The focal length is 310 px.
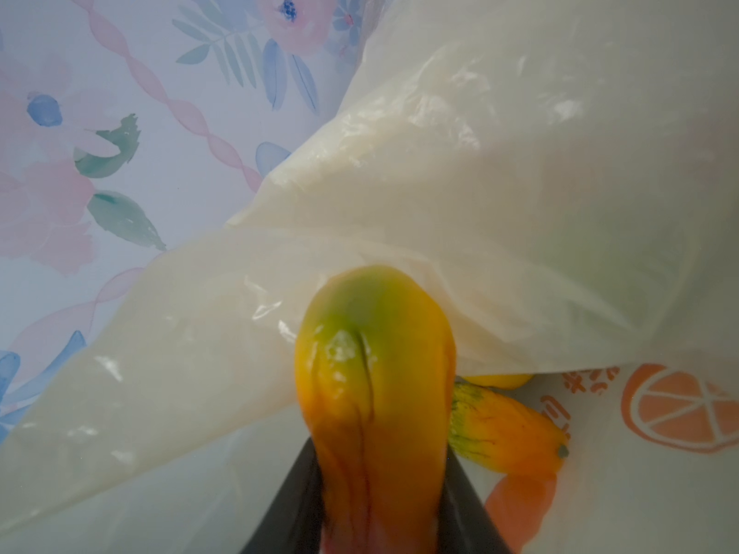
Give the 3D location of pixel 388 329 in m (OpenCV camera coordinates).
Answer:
(0.004, 0.011, 0.072)

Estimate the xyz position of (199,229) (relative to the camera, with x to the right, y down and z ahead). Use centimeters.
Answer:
(-24.2, -6.3, 44.8)

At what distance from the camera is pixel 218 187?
45.3 centimetres

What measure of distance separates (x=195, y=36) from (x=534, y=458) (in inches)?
21.83

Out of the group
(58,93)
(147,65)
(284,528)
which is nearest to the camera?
(284,528)

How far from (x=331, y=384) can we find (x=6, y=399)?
51.8 centimetres

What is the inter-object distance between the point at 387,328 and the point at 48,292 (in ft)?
1.573

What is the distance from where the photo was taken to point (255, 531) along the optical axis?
2.35 inches

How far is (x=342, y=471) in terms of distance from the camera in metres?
0.074

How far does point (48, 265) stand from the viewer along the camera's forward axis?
14.30 inches

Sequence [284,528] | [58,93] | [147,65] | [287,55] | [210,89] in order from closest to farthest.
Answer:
[284,528]
[58,93]
[147,65]
[210,89]
[287,55]

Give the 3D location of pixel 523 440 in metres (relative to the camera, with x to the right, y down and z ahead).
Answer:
(0.086, 0.085, 0.171)

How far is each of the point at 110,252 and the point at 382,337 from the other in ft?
1.512

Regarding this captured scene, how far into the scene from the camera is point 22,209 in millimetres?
343

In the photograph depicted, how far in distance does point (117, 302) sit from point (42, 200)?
0.130 meters

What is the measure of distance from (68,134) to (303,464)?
1.534ft

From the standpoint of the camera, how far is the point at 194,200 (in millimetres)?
438

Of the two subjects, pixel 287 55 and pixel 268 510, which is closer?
pixel 268 510

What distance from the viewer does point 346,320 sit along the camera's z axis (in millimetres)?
69

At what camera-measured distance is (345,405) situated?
0.230ft

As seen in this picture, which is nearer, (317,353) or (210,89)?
(317,353)

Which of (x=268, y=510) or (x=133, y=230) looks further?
(x=133, y=230)

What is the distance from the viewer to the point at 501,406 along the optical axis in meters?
0.185
